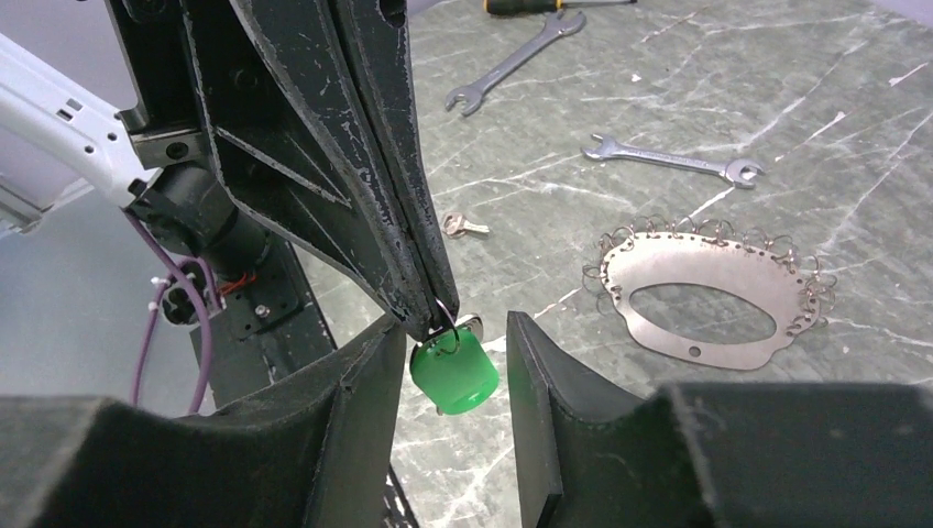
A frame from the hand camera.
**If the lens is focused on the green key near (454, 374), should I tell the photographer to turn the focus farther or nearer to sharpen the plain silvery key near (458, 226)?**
farther

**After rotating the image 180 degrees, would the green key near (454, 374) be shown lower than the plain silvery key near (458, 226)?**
no

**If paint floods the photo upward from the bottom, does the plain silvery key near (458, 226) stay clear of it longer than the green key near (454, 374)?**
yes

